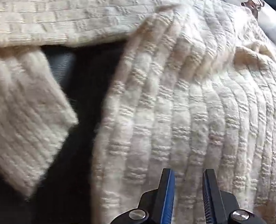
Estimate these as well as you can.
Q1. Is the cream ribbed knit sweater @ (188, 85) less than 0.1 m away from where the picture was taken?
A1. Nope

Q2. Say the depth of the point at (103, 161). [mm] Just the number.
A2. 136

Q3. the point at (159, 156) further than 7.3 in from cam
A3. Nope

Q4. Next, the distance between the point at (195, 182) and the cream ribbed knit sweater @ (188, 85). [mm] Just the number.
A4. 83

